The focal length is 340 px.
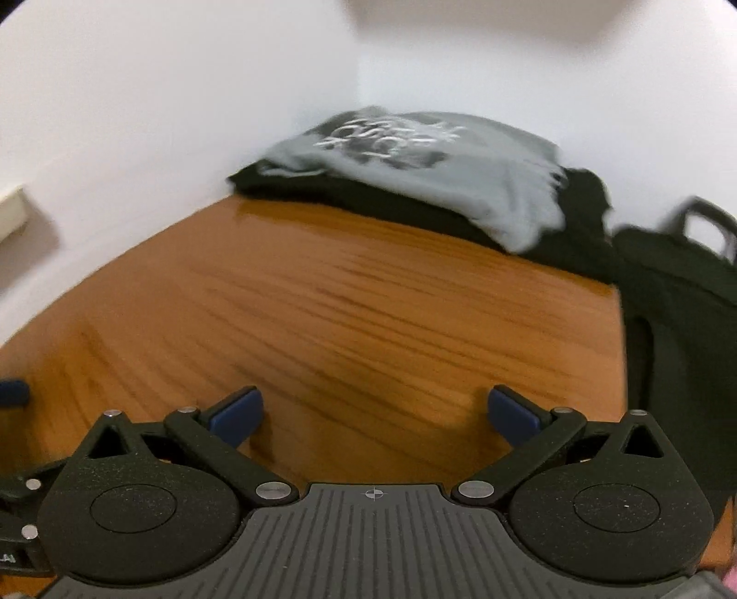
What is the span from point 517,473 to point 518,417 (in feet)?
0.137

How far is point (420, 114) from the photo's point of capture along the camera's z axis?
0.463m

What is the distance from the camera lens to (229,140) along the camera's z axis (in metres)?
0.377

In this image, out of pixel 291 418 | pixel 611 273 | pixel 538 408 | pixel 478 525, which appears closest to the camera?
pixel 478 525

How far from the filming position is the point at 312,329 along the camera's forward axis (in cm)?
18.8

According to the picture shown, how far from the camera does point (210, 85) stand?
1.043 feet

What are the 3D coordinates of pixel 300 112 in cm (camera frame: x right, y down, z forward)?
(-10.4, -31.0, 46.7)

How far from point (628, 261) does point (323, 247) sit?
418 mm

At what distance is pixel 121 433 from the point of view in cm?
6.5

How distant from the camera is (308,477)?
0.122 meters

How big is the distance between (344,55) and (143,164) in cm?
42.4

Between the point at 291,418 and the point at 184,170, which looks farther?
the point at 184,170

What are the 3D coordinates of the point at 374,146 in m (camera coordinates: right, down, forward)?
(0.009, -0.188, 0.362)

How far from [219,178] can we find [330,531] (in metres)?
0.430

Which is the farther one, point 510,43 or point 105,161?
point 510,43

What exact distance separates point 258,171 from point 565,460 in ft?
1.354

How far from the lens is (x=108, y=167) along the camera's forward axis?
0.243 metres

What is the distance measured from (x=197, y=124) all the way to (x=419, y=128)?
272 millimetres

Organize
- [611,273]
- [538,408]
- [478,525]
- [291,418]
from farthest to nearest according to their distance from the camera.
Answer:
[611,273]
[291,418]
[538,408]
[478,525]

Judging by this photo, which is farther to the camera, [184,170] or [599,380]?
[184,170]

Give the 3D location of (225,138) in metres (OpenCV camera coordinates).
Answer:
(-0.179, -0.218, 0.371)

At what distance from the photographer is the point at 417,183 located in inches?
10.62

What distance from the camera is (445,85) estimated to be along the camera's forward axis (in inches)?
18.72
